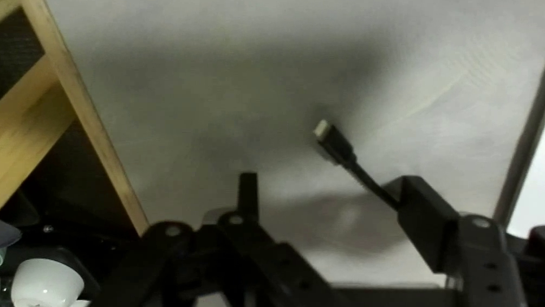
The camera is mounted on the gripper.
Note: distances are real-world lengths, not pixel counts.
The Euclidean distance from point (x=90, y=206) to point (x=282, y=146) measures 126.0 centimeters.
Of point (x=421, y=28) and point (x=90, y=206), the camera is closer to point (x=421, y=28).
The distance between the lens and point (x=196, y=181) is 17.7 centimeters.
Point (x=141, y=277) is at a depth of 9.4 centimeters.
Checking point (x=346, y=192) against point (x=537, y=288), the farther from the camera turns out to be point (x=346, y=192).
